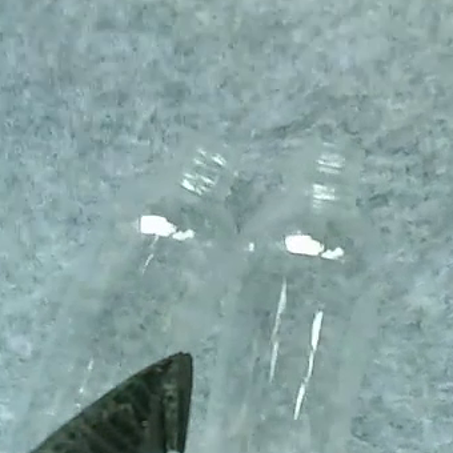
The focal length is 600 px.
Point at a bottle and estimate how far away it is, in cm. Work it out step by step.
Location: (291, 359)
Opposite edges: (221, 337), (363, 368)
Apparent size = √((363 - 221)² + (368 - 337)²) = 145 px
True size ≈ 4.7 cm
Distance from the camera = focal length × true size / apparent size = 600 × 4.7 / 145 = 19.4 cm
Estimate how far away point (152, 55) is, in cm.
19.0
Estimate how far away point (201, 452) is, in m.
0.206
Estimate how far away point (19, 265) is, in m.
0.213
